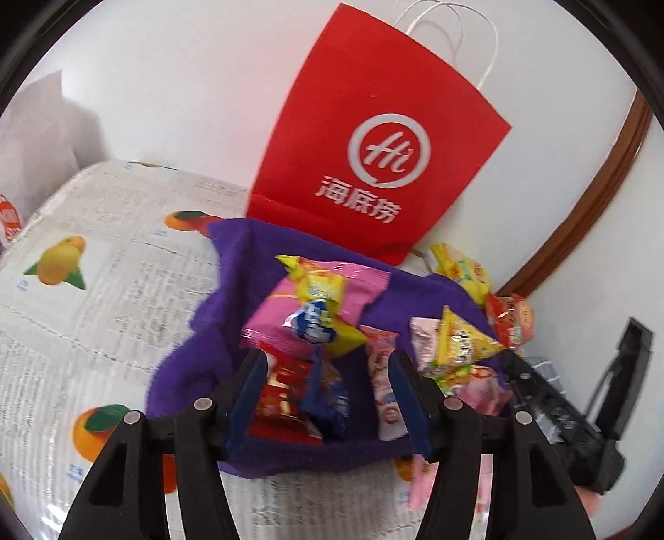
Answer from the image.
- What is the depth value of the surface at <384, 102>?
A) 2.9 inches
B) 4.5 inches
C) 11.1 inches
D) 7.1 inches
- D
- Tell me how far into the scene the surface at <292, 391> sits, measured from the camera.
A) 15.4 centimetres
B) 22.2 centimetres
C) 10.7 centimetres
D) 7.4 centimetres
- A
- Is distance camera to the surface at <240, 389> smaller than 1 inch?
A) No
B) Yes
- A
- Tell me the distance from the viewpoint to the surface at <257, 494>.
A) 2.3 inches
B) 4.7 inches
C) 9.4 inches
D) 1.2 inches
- B
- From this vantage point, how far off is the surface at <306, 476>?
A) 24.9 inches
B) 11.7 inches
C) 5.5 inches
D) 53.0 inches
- C
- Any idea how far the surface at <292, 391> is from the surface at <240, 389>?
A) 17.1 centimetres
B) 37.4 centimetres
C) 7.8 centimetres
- C
